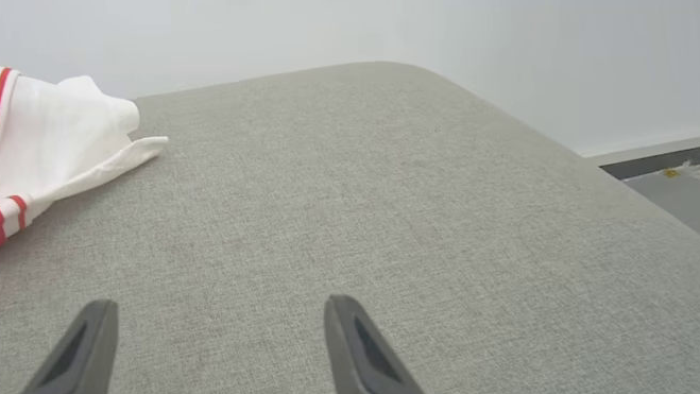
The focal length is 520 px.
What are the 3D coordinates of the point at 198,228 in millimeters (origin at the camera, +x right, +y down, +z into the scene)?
(-82, 16, 277)

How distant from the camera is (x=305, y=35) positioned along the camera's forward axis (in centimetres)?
69.1

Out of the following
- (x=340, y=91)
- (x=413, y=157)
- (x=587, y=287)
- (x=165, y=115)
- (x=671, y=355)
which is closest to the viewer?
(x=671, y=355)

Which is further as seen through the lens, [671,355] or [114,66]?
[114,66]

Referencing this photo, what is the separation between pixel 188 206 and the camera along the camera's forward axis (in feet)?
0.966

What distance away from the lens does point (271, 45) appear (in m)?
0.679

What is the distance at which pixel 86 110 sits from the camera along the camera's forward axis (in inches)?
11.66

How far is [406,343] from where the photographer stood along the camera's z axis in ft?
0.745

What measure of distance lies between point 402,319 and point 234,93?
29.7cm

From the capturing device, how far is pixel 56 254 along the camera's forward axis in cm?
24.8

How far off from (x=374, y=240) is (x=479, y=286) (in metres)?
0.056

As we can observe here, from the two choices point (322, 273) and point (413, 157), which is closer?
point (322, 273)

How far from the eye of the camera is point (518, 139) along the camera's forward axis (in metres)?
0.411

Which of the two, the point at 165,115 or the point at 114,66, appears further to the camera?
the point at 114,66

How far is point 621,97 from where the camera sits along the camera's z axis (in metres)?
0.935

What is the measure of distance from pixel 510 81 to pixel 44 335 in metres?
0.758

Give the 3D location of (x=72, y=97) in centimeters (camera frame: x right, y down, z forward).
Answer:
(-16.0, -6.0, 29.3)

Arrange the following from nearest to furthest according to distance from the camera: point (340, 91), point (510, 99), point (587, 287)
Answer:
point (587, 287) → point (340, 91) → point (510, 99)

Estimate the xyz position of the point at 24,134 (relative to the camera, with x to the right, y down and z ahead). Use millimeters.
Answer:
(-181, -38, 274)

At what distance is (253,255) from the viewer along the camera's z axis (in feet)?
0.863

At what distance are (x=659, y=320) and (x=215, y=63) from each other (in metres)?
0.549

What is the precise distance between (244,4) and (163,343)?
52.2 centimetres

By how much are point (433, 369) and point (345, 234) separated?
0.303ft
